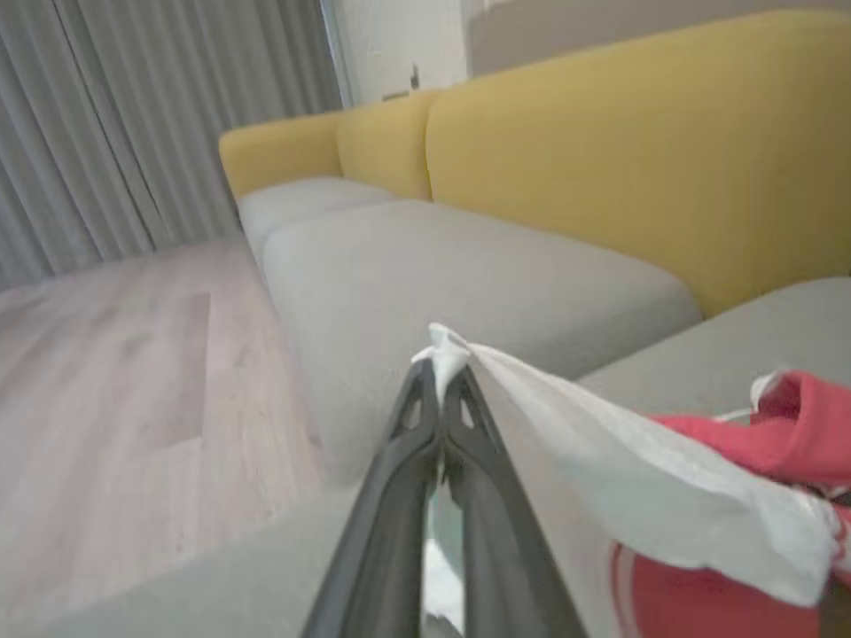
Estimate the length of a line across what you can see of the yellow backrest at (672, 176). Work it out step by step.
True size ≈ 45.4 cm
Endpoints: (644, 38), (698, 302)
Apparent size = √((698 − 644)² + (302 − 38)²) = 269 px
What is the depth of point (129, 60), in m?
2.564
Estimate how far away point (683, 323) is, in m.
0.628
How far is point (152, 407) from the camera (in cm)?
118.2
